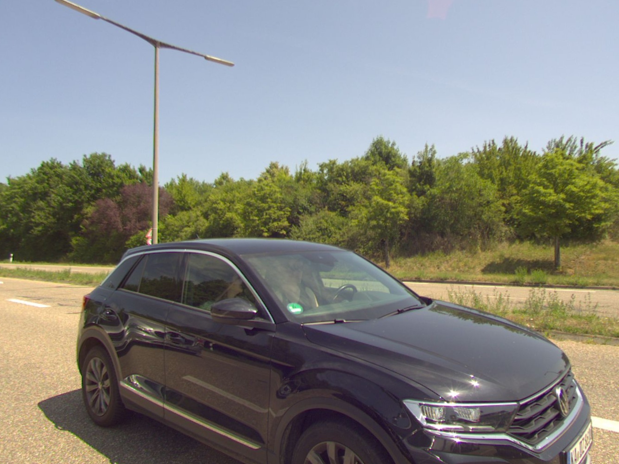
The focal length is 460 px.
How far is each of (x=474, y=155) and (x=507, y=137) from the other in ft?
8.35

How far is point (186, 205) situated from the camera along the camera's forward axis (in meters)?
49.1

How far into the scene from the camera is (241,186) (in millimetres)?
44608

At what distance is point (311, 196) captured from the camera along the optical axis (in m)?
36.3

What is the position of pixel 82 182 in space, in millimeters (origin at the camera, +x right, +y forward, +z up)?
(-26796, 55462, 5624)

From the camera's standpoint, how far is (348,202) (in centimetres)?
3476

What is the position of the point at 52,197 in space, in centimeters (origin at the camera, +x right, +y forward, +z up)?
(-2932, 5377, 383)

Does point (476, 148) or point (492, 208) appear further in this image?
point (476, 148)

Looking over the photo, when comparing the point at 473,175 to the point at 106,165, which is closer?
the point at 473,175

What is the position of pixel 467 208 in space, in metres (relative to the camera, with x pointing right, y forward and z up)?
(9.67, 28.24, 1.42)

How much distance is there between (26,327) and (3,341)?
4.62 feet

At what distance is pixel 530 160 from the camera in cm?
3155

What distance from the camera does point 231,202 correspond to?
3918 cm

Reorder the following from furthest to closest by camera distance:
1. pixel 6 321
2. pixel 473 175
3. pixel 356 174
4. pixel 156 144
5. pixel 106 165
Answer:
pixel 106 165 → pixel 356 174 → pixel 473 175 → pixel 156 144 → pixel 6 321

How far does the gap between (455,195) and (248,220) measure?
14.7m

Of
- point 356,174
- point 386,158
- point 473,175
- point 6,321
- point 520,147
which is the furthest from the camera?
point 386,158

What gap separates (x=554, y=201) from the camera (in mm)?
22746

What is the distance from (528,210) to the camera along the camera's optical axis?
84.5 feet

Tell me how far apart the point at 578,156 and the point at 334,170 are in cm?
1882

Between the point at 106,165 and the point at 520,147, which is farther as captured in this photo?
the point at 106,165

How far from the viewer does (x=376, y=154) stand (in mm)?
40453

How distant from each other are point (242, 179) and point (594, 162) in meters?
32.4

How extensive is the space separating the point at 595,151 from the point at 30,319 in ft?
129
